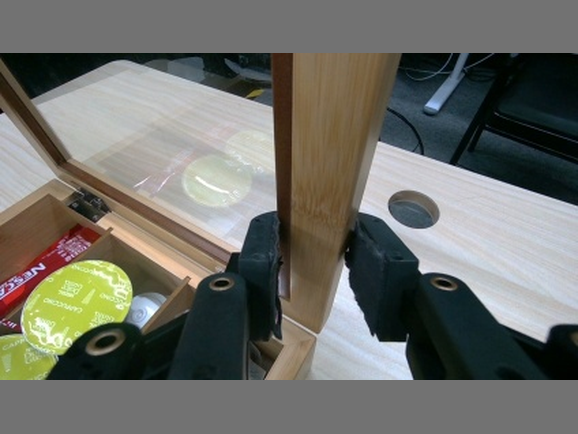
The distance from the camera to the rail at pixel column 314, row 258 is 10 cm.
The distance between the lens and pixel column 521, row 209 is 29 cm.
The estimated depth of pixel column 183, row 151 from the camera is 36 cm.
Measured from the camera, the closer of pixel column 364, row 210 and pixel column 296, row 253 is pixel column 296, row 253.
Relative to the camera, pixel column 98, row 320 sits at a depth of 16 cm.
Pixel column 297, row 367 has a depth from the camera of 14 cm.
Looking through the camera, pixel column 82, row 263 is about 18 cm away.
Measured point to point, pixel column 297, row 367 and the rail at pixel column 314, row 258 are 8 cm apart.
